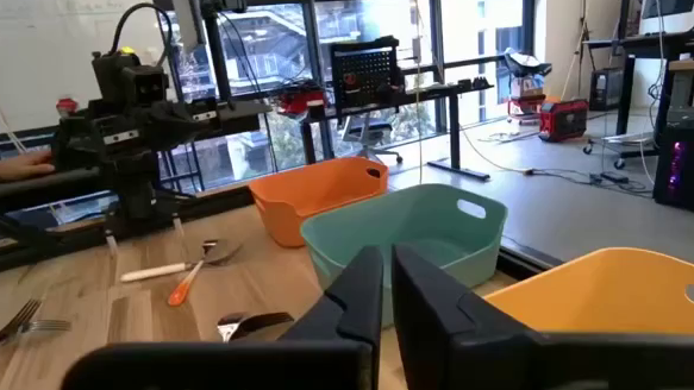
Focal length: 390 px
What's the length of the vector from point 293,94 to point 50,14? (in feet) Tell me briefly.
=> 6.0 feet or so.
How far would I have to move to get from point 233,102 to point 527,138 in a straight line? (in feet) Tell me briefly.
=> I get 12.7 feet.
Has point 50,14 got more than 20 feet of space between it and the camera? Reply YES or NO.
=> NO
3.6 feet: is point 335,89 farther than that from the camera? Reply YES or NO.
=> YES
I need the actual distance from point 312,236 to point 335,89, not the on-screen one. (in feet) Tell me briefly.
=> Approximately 7.0 feet.
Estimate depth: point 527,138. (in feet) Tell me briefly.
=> The camera is 13.9 feet from point 527,138.
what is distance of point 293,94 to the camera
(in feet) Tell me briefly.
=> Maybe 8.8 feet.
